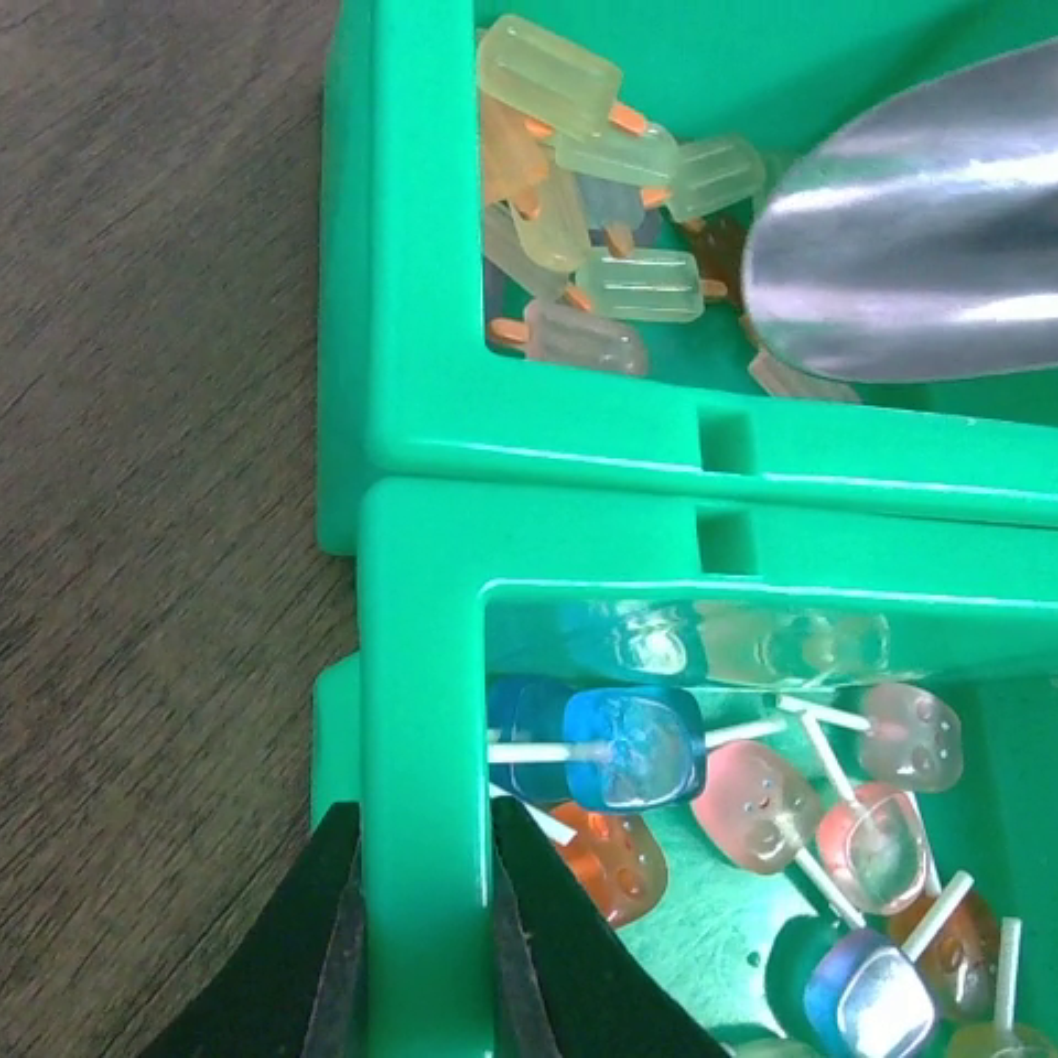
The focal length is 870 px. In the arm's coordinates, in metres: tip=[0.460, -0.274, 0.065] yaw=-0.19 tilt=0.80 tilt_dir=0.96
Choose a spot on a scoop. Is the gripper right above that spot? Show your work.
Scoop: at (940, 243)
Where the gripper would land: (311, 830)
Gap right in the image ≈ 0.107 m
Gap up in the image ≈ 0.104 m
Image right, in the arm's axes = (cos(yaw), sin(yaw)) = (cos(-0.19), sin(-0.19)) = (0.982, -0.189)
Image up, in the arm's axes = (-sin(yaw), cos(yaw)) = (0.189, 0.982)
Move = gap right * image right + gap up * image up = 0.107 * (0.982, -0.189) + 0.104 * (0.189, 0.982) = (0.125, 0.082) m
Goal = tip + move = (0.460, -0.274) + (0.125, 0.082) = (0.585, -0.192) m
Length of the move = sqrt(0.125^2 + 0.082^2) = 0.149 m
Lined up (within 0.02 m)? 0.149 >= 0.02, so no
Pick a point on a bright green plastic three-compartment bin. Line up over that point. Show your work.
Bright green plastic three-compartment bin: at (417, 397)
Where the gripper would land: (311, 830)
Gap right in the image ≈ -0.012 m, after correcting for the viewing angle (in raw pixels, the point is right of the landing spot)
Gap up in the image ≈ 0.040 m
Image right, in the arm's axes = (cos(yaw), sin(yaw)) = (cos(-0.19), sin(-0.19)) = (0.982, -0.189)
Image up, in the arm's axes = (-sin(yaw), cos(yaw)) = (0.189, 0.982)
Move = gap right * image right + gap up * image up = -0.012 * (0.982, -0.189) + 0.040 * (0.189, 0.982) = (-0.004, 0.042) m
Goal = tip + move = (0.460, -0.274) + (-0.004, 0.042) = (0.456, -0.232) m
Length of the move = sqrt((-0.004)^2 + 0.042^2) = 0.042 m
Lined up before moving (within 0.02 m)? 0.042 >= 0.02, so no
